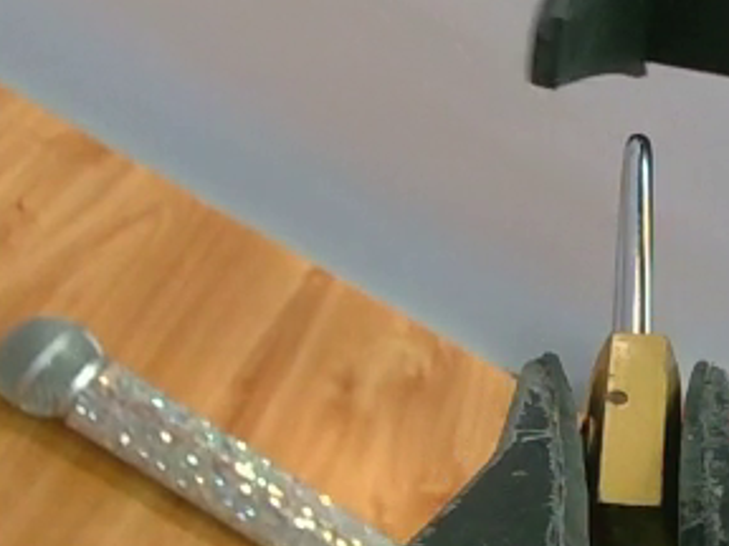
Estimate the camera's range to the point at [137, 269].
Answer: 75.0 centimeters
Where along the depth axis is the brass padlock seen at [634, 415], counting from the camera?
Answer: 11.4 centimeters
Would you say the point at [67, 195] lies more than 100 centimeters from where the camera is? True or false?
Answer: false
For the log: distance between the brass padlock seen at [634, 415] and the point at [67, 195]?
Answer: 69.2 centimeters
What's the range from the camera to the point at [54, 506]?
Answer: 59.4 centimeters
depth from camera for the point at [558, 499]
Answer: 9.3 centimeters
For this image, determine the depth of the point at [520, 198].
Answer: 84.8 centimeters
